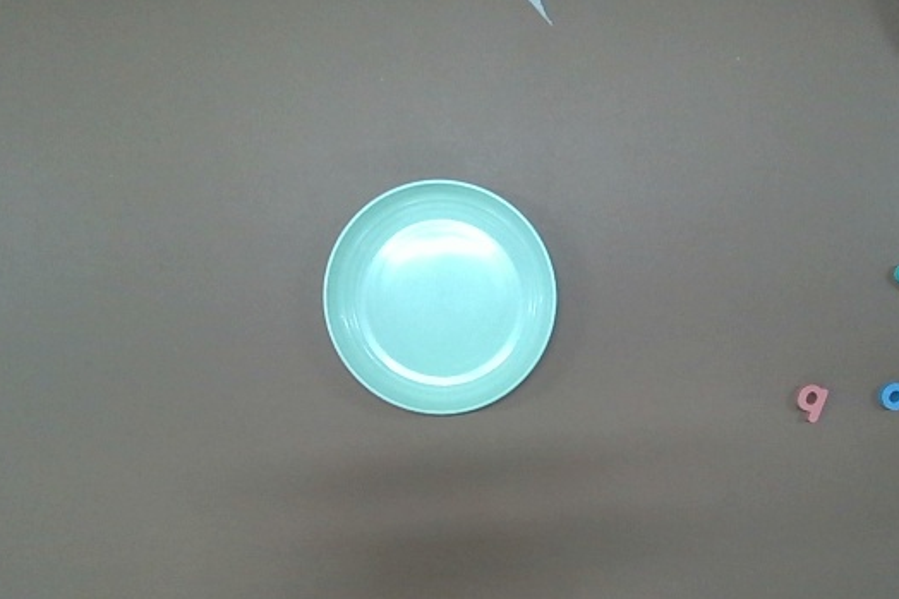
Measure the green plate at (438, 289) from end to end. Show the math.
Real size ~ 19.7 cm
Endpoints: (440, 181), (440, 412)
Apparent size = 412 - 181 = 231 px
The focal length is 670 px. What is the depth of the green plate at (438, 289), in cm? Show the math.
Depth = focal length * real size / apparent size = 670 * 19.7 / 231 = 57.1 cm
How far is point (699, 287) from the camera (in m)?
0.590
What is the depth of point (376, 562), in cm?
62.5
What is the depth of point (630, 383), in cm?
60.2
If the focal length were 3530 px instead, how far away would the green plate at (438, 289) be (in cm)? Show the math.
Depth = focal length * real size / apparent size = 3530 * 19.7 / 231 = 301.0 cm
